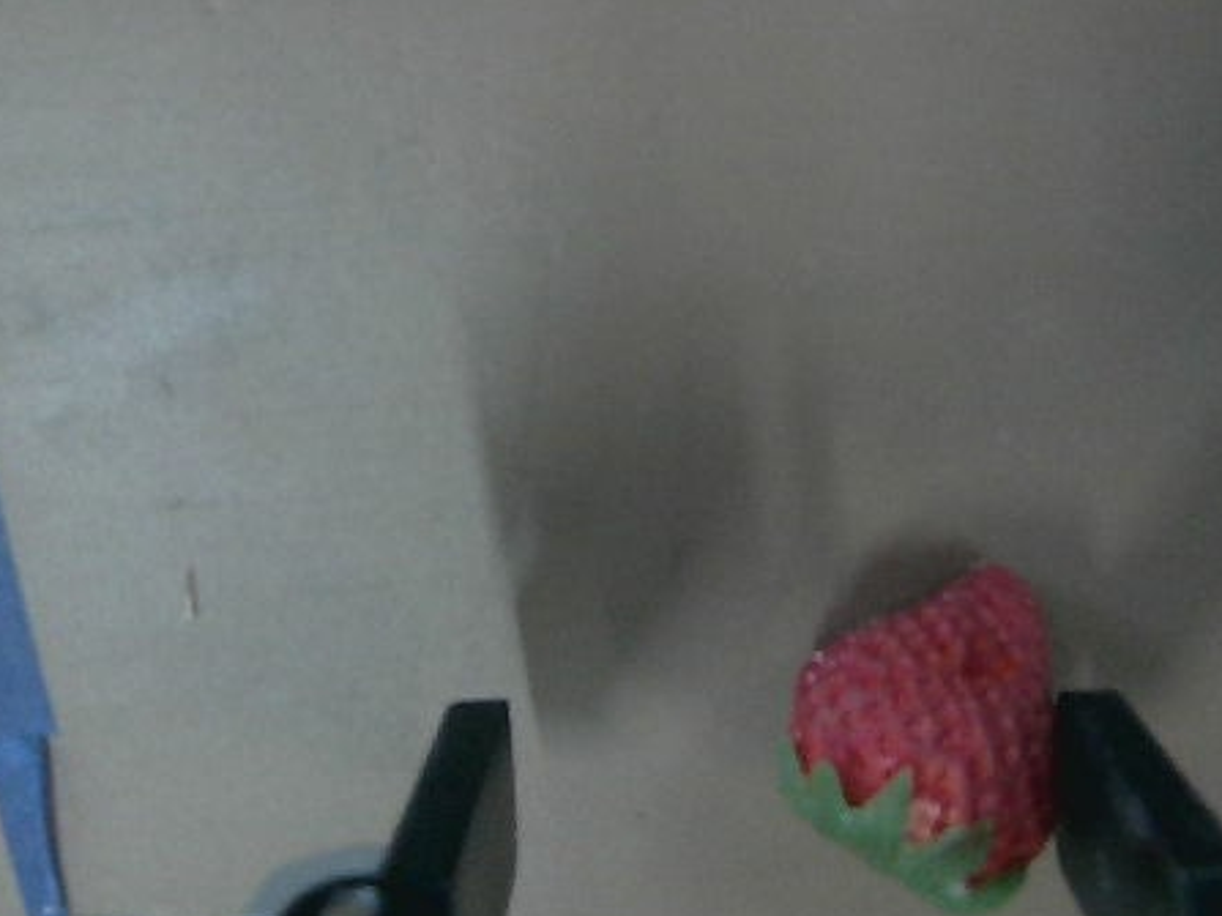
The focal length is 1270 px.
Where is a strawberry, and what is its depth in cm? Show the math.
Location: (919, 720)
Edge pixels: (918, 605), (918, 890)
Size in pixels = 890 - 605 = 285 px
True size ≈ 3.1 cm
Distance from the camera = focal length · true size / size in pixels = 1270 · 3.1 / 285 = 13.8 cm
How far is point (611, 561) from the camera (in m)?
0.15
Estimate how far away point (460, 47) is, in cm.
13.5
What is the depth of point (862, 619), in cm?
15.6
